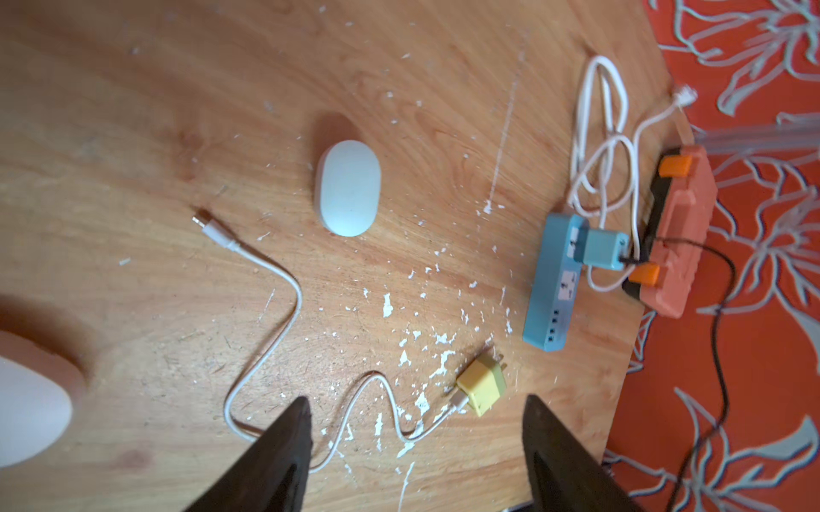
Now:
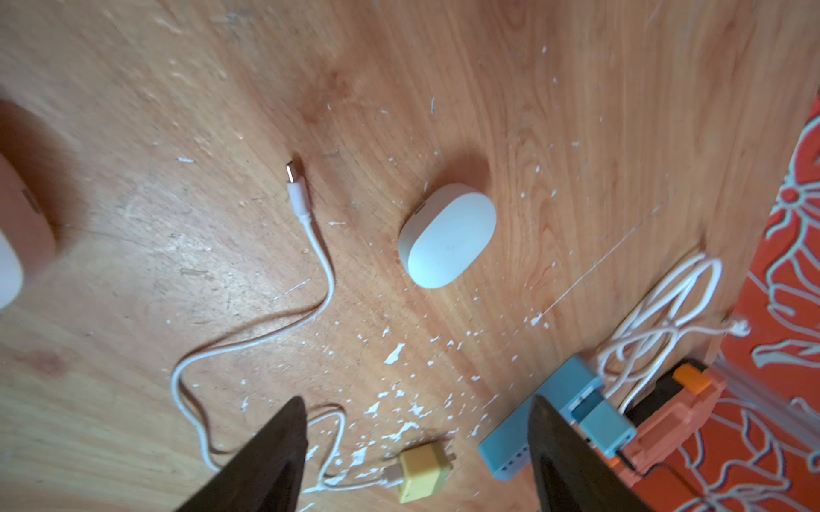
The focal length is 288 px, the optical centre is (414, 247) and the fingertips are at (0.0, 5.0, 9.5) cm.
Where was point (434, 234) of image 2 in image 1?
[333, 193]
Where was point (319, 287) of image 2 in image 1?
[286, 290]
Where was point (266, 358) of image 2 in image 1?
[287, 367]
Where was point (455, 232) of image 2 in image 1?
[347, 180]
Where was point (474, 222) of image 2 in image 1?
[356, 163]
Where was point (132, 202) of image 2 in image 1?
[110, 312]
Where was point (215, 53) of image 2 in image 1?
[92, 177]
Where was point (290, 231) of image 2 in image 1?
[233, 263]
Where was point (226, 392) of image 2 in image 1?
[276, 410]
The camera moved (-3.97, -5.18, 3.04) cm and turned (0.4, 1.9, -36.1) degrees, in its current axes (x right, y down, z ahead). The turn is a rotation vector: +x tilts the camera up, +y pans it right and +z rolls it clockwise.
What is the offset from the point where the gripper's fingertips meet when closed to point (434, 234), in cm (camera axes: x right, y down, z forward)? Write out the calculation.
In image 1: (333, 193)
Lens distortion: small
Corrected for the turn = (333, 193) rotated by (-0.4, -1.9, 36.1) degrees = (371, 154)
Disparity in y = 154 - 234 = -80 px
Pixels from centre = 154 - 247 = -93 px
Depth = (focal length * move down - pixels from centre * move ahead) / disparity = (288 * (-5.18) - (-93) * 3.04) / (-80) = (-1491.84 - (-282.72)) / (-80) = -1209.12 / (-80) = 15.1 cm
Right of the camera = (x - centre x) * depth / focal length = (434 - 414) * 15.1 / 288 = 1.0 cm
Down from the camera = (y - centre y) * depth / focal length = (234 - 247) * 15.1 / 288 = -0.7 cm
From the fingertips = (right, down, depth) - fingertips = (1.0, -0.7, 15.1) - (0.0, 5.0, 9.5) = (1.0, -5.7, 5.6) cm
Between the fingers? no
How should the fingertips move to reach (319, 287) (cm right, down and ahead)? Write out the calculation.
In image 1: (286, 290)
Lens distortion: small
Corrected for the turn = (286, 290) rotated by (-0.4, -1.9, 36.1) degrees = (274, 205)
Disparity in y = 205 - 287 = -82 px
Pixels from centre = 205 - 247 = -42 px
Depth = (focal length * move down - pixels from centre * move ahead) / disparity = (288 * (-5.18) - (-42) * 3.04) / (-82) = (-1491.84 - (-127.68)) / (-82) = -1364.16 / (-82) = 16.6 cm
Right of the camera ~ -5.5 cm
Down from the camera ~ 2.1 cm
From the fingertips = (right, down, depth) - fingertips = (-5.5, 2.1, 16.6) - (0.0, 5.0, 9.5) = (-5.5, -2.9, 7.1) cm
Between the fingers? no
